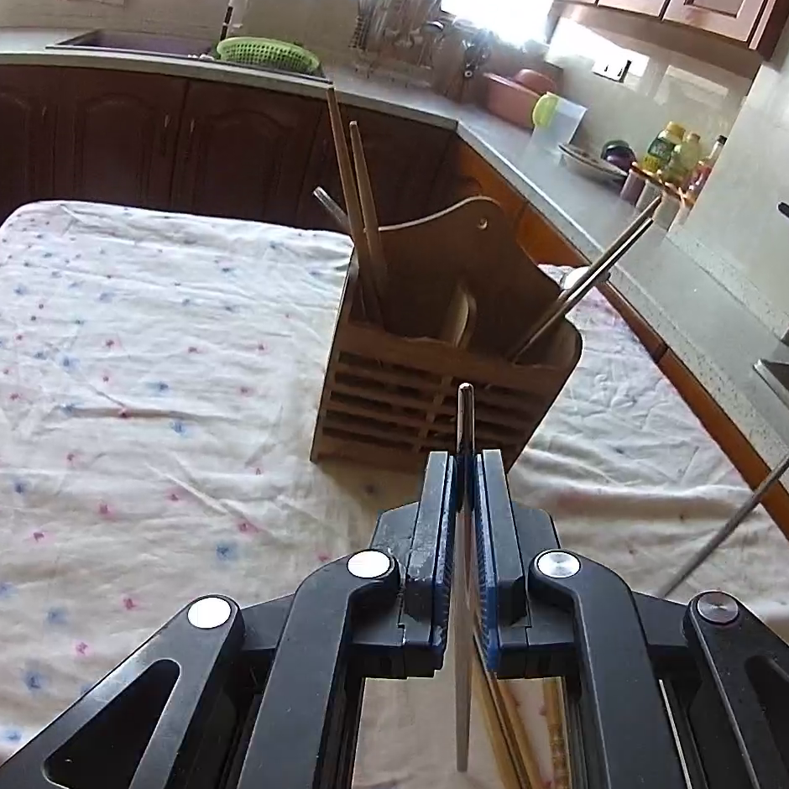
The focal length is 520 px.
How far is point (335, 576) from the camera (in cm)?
7.2
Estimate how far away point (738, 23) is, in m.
0.802
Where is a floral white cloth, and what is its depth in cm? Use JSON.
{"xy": [89, 455], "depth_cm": 25.8}
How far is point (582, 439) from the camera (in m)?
0.457
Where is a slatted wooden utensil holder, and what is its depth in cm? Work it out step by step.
Position in the image: (388, 398)
Edge pixels: (338, 318), (576, 361)
Size in pixels = √((576 − 338)² + (361 − 318)²) = 242 px
Actual size ≈ 14.4 cm
Distance from the camera = focal length × actual size / size in pixels = 520 × 14.4 / 242 = 30.9 cm
